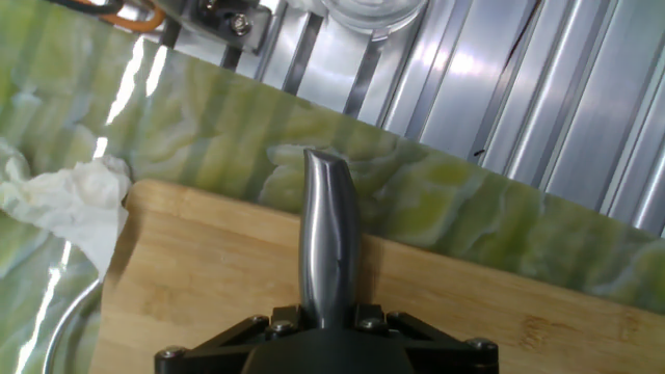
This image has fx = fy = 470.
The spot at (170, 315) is 17 millimetres above the table.
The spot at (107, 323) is 17 millimetres above the table.
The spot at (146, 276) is 17 millimetres above the table.
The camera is 285 millimetres above the table.
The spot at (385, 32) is 0 millimetres above the table.
